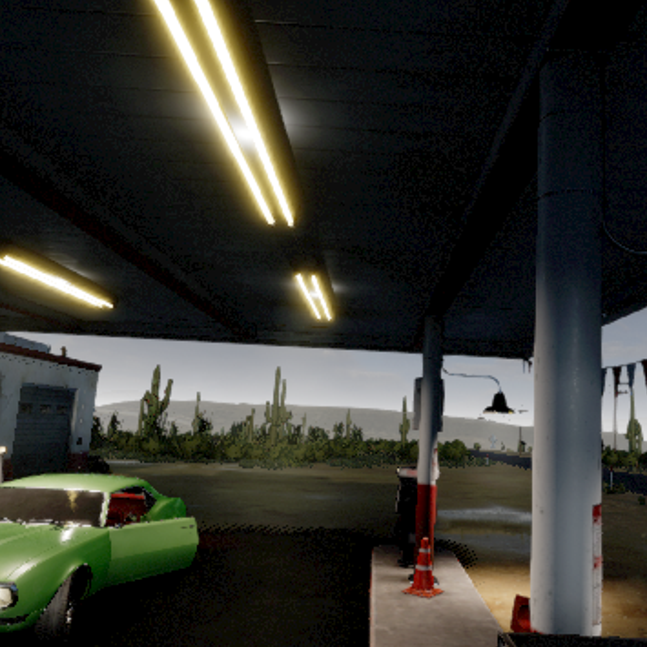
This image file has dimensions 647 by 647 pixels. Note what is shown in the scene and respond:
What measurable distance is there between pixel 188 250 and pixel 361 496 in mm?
15340

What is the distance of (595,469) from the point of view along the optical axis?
2.27 meters

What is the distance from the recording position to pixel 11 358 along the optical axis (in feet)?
62.2

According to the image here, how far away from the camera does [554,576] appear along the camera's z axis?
221 cm

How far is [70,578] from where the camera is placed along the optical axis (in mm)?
6190

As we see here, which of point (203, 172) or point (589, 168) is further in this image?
point (203, 172)

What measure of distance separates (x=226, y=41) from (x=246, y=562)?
884cm

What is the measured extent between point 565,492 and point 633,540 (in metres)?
12.6

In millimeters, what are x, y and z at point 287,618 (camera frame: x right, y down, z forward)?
(-416, 3616, 7075)

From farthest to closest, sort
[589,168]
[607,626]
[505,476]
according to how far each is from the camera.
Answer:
[505,476], [607,626], [589,168]

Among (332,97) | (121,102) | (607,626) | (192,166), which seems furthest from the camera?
(607,626)

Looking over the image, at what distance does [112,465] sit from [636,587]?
30.5m

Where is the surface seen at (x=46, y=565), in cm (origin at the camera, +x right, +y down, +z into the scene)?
(-267, 238, 595)

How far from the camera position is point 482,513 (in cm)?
1678

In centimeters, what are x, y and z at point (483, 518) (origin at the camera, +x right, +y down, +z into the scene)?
(451, 545, 1564)

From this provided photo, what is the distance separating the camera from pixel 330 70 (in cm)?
329

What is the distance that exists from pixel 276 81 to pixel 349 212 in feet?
6.69

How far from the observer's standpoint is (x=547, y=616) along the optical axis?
2205 mm

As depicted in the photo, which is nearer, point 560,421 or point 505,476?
point 560,421

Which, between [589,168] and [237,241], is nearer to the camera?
[589,168]

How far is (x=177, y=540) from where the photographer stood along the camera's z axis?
7.98 metres

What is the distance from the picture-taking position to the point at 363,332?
1214 cm

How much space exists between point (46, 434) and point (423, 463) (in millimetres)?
17038
